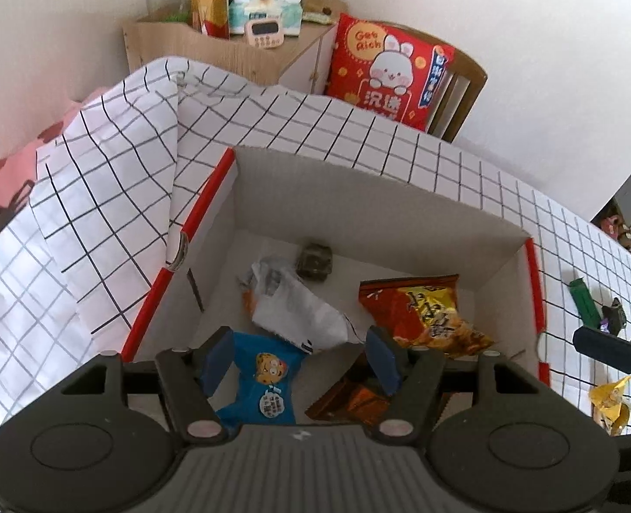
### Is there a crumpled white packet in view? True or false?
True

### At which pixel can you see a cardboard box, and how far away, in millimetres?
(391, 208), 270 millimeters

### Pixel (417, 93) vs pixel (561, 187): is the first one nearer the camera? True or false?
True

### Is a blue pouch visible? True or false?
True

